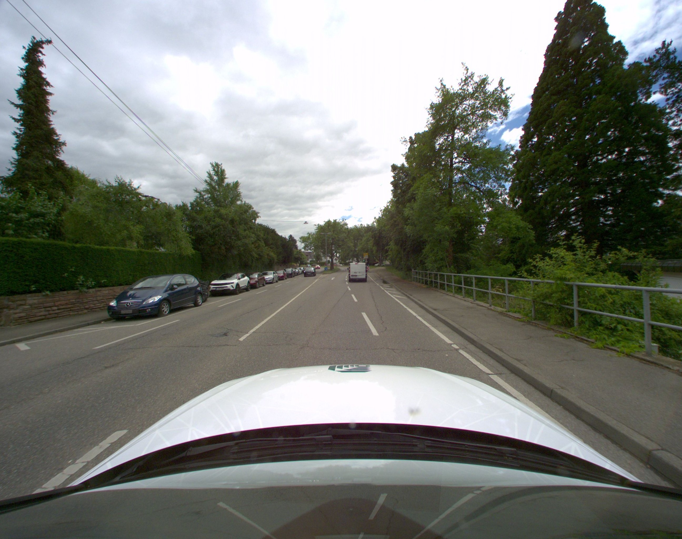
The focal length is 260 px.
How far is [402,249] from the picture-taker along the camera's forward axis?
24318 mm

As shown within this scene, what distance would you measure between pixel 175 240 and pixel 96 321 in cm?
893

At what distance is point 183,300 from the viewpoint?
10709 mm

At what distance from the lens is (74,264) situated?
9.89 meters

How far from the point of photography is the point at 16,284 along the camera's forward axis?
8.12 m

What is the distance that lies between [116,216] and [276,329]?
14.6 metres

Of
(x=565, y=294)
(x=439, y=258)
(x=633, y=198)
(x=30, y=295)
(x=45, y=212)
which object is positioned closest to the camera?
(x=565, y=294)

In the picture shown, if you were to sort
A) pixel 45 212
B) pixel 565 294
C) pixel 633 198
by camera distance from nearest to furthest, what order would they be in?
pixel 565 294 → pixel 45 212 → pixel 633 198

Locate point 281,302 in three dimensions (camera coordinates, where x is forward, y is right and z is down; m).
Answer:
(11.64, -2.93, 1.55)

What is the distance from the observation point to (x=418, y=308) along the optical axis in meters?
9.59

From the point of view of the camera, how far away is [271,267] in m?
42.9

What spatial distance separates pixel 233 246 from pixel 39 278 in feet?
43.9

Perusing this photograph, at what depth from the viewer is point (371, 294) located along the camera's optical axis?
1464cm

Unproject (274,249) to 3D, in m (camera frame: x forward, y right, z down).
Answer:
(42.91, -11.95, -2.98)

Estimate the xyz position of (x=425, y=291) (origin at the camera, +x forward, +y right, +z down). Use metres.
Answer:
(14.19, 4.44, 1.30)

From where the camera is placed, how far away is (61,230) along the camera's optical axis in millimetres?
11632

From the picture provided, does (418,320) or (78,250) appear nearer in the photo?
(418,320)

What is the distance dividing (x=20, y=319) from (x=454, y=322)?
43.4ft

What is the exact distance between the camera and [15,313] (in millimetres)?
7994

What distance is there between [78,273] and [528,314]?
15.8 meters

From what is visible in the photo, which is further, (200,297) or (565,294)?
(200,297)

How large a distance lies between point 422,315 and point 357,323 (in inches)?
90.3

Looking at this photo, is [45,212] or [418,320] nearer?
[418,320]
